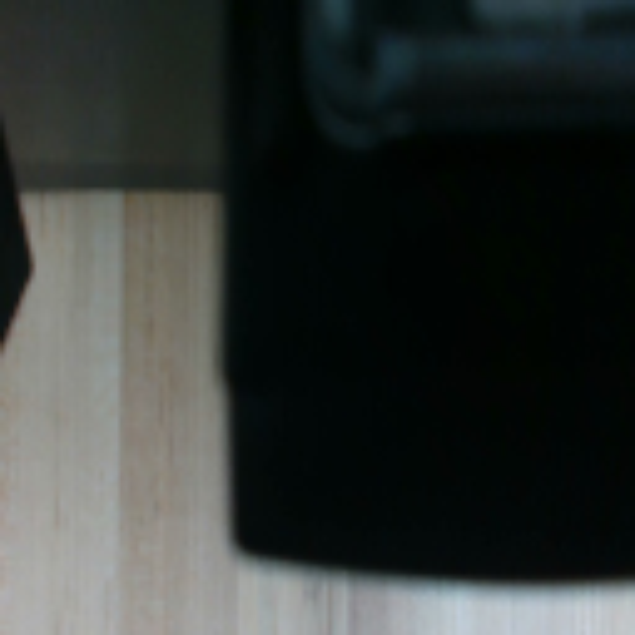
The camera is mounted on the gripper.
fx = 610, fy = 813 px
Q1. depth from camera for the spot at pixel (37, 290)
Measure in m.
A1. Roughly 0.175 m.

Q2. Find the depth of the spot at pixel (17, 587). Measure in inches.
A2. Somewhere near 6.8 in.

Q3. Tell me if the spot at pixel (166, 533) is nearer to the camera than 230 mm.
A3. yes

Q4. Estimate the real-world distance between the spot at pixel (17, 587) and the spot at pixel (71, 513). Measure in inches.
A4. Roughly 0.8 in in a straight line.

